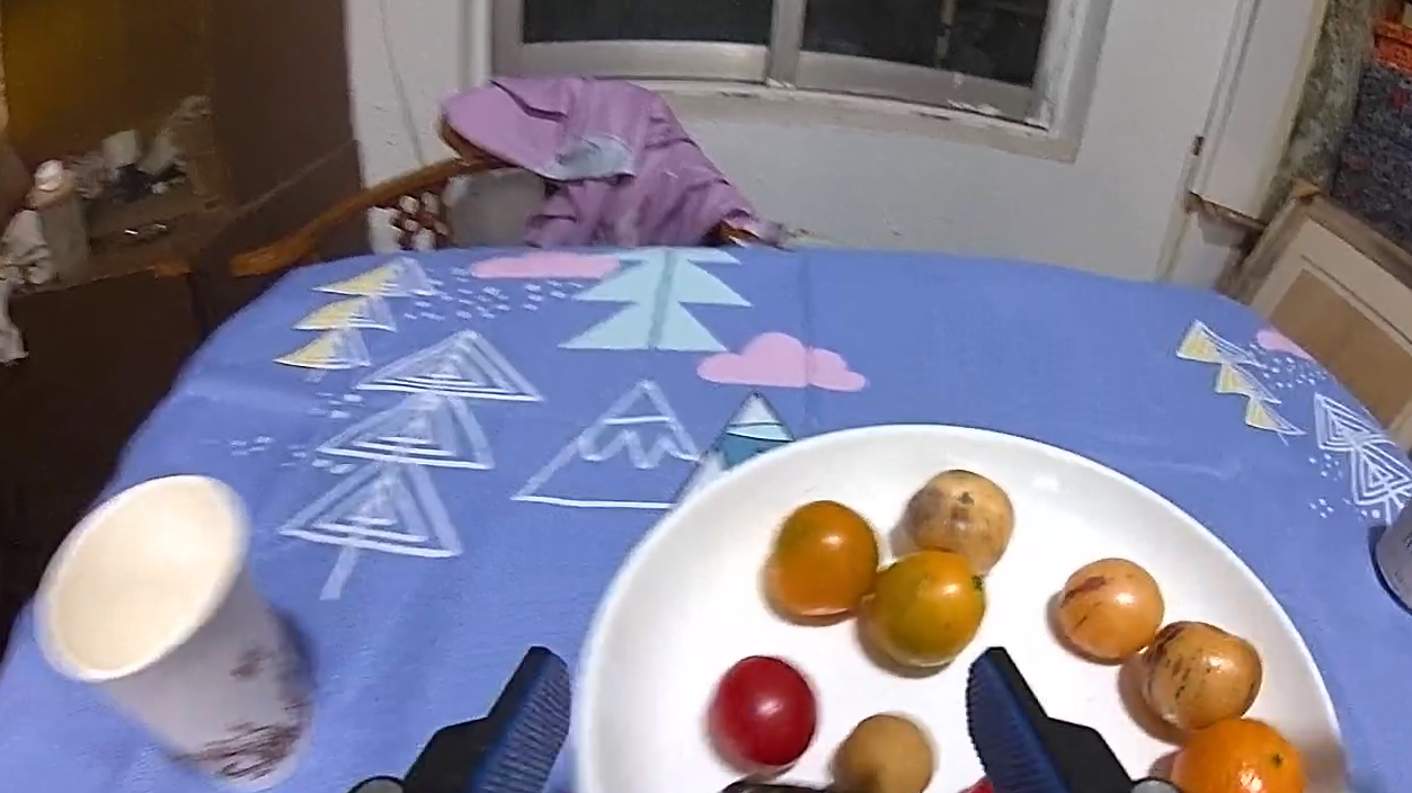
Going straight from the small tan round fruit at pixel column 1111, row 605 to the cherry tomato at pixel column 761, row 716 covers 0.129 m.
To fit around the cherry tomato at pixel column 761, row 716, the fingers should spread 0.030 m.
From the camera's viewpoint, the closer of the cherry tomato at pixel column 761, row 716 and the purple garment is the cherry tomato.
